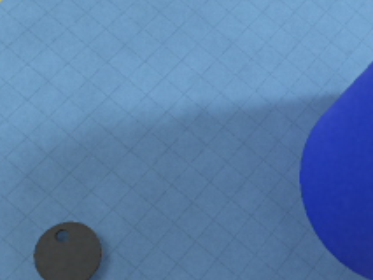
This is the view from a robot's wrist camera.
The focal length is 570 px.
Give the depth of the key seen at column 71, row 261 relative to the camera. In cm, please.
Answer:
around 18.9 centimetres
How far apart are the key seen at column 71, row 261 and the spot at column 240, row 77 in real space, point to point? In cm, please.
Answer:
around 8.6 centimetres
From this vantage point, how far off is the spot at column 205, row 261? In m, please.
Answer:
around 0.195 metres
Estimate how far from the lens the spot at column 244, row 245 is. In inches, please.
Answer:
around 7.8 inches
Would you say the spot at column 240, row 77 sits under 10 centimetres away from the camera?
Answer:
no
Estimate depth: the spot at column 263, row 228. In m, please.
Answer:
around 0.199 metres
